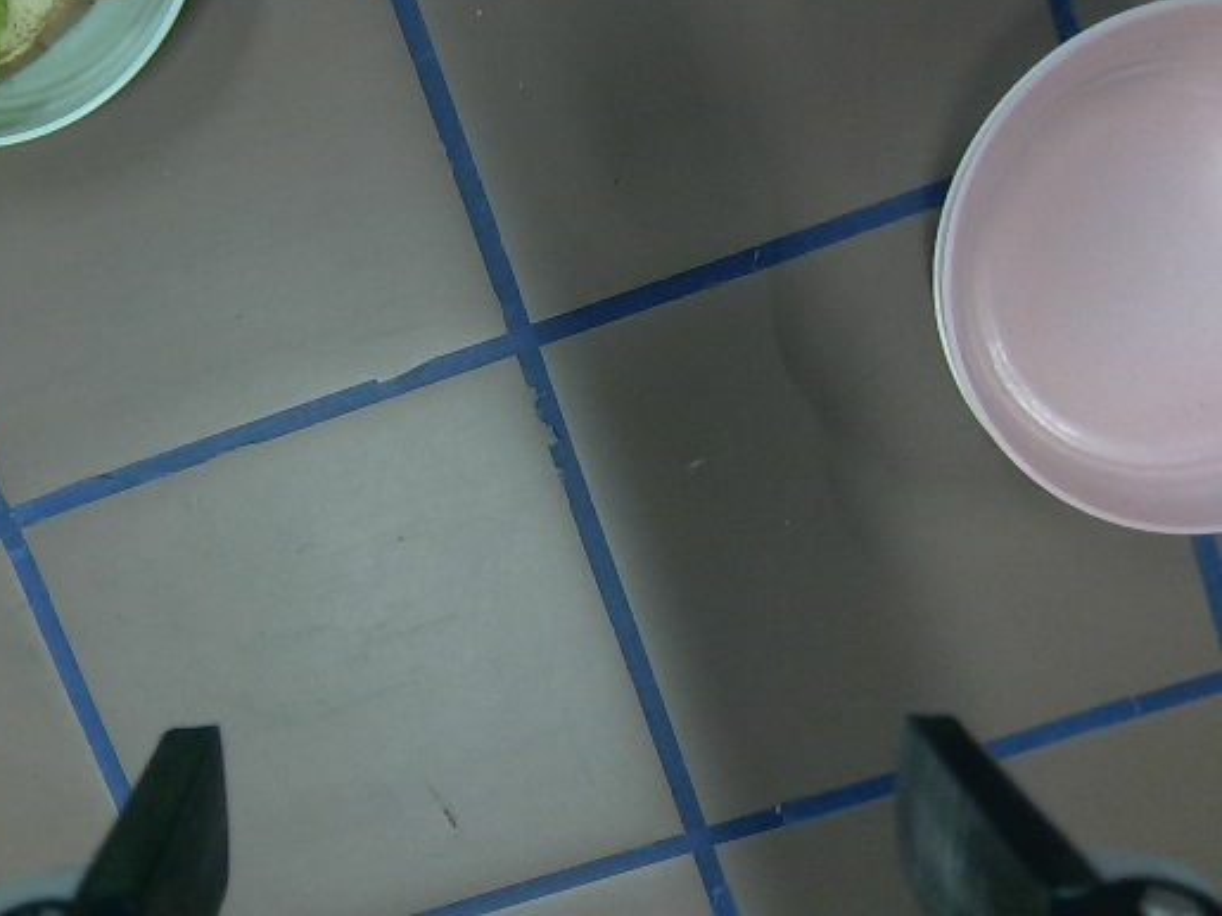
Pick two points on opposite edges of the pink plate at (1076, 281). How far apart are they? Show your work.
True size ≈ 17.8 cm
Opposite edges: (1078, 36), (1078, 506)
Size in the image = 506 − 36 = 470 px
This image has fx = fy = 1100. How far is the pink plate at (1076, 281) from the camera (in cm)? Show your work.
Depth = focal length × true size / size in the image = 1100 × 17.8 / 470 = 41.7 cm
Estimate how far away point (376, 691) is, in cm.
48.6
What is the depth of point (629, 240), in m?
0.452
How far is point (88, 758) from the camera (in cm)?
49.9
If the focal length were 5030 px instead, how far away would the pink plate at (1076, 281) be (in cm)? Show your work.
Depth = focal length × true size / size in the image = 5030 × 17.8 / 470 = 190.5 cm
